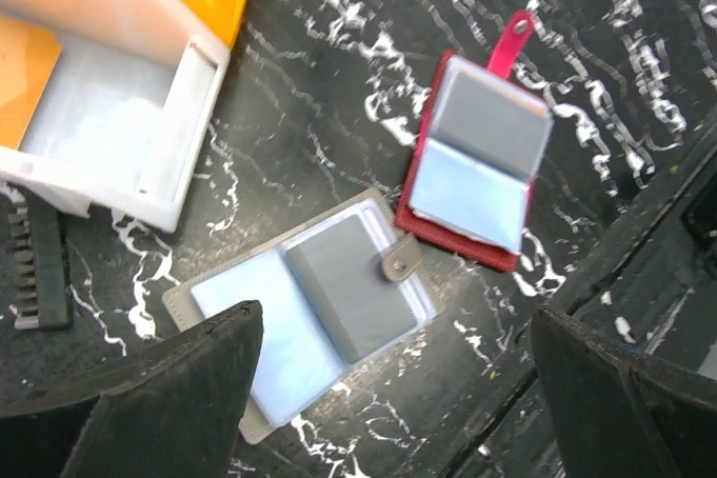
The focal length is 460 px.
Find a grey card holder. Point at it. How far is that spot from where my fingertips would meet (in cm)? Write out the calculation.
Where the fingertips would meet: pixel (395, 311), depth ≈ 14.9 cm
Grey card holder: pixel (334, 276), depth ≈ 29.6 cm
Forward = object depth − fingertip depth = 29.6 − 14.9 = 14.7 cm
Right of the fingertips ≈ -4.2 cm
Down from the fingertips ≈ -0.5 cm
Total distance = √(forward² + right² + down²) = √(14.7² + (-4.2)² + (-0.5)²) = 15.3 cm
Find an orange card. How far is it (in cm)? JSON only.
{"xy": [12, 50], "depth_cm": 26.2}
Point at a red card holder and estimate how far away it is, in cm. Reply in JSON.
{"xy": [431, 232], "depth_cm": 33.5}
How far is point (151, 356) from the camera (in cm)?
9.6
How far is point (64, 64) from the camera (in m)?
0.28
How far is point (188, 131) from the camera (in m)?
0.26
